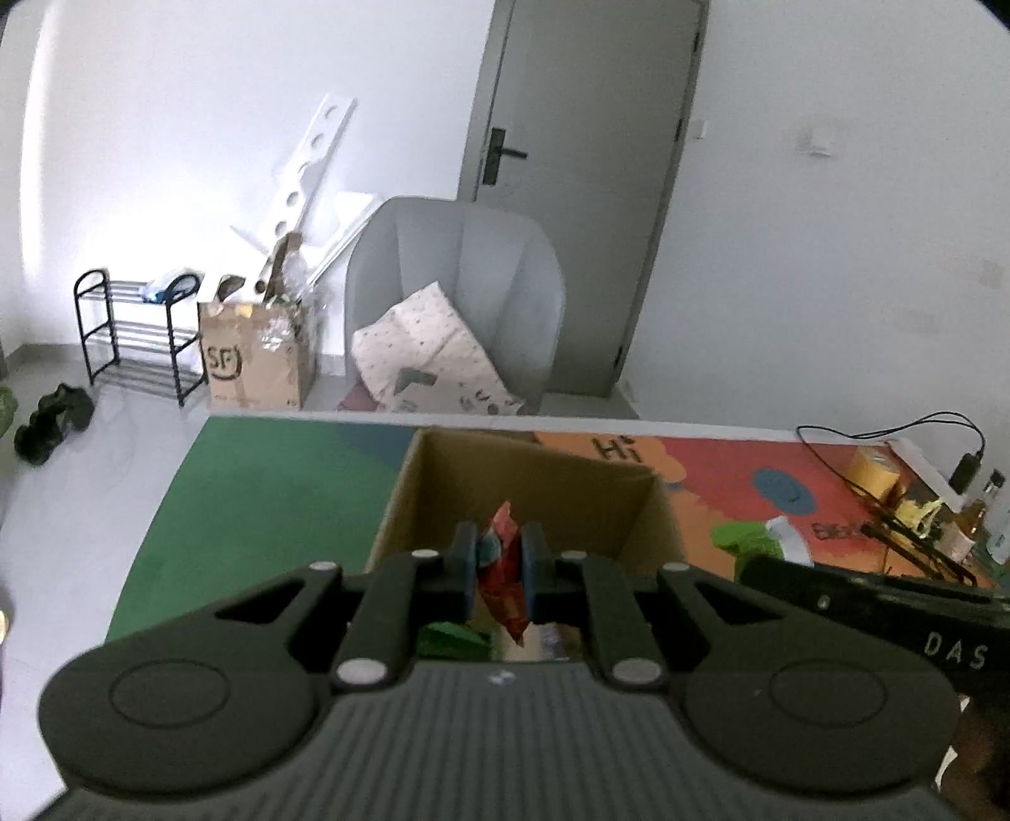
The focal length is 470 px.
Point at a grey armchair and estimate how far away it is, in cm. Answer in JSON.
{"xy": [492, 261], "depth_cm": 100.5}
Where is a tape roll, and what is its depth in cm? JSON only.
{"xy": [875, 472], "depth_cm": 48.7}
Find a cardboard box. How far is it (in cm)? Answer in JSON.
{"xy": [605, 508], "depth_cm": 30.2}
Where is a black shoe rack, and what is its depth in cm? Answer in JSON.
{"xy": [152, 369], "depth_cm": 169.4}
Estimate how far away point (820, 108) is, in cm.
88.2
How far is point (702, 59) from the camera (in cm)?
140.3
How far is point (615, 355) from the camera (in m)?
2.165
